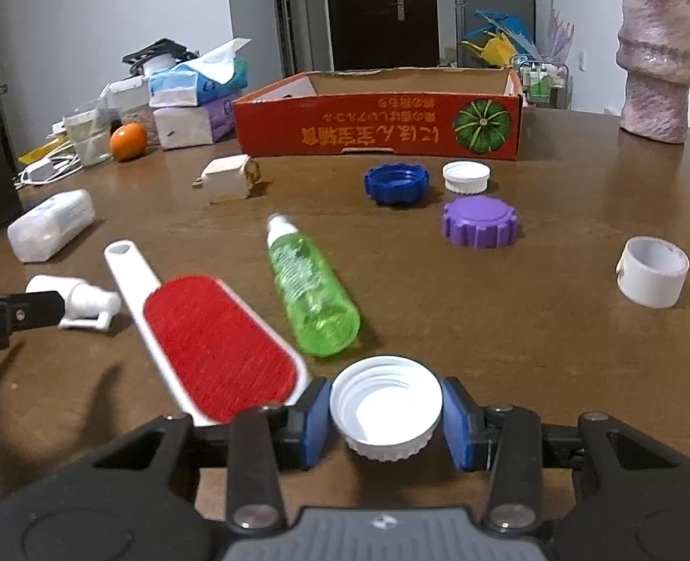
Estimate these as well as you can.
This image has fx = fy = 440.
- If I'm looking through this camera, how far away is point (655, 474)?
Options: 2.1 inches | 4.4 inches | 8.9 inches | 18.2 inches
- 2.1 inches
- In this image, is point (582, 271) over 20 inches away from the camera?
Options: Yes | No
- No
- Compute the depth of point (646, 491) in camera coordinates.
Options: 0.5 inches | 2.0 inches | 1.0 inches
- 2.0 inches
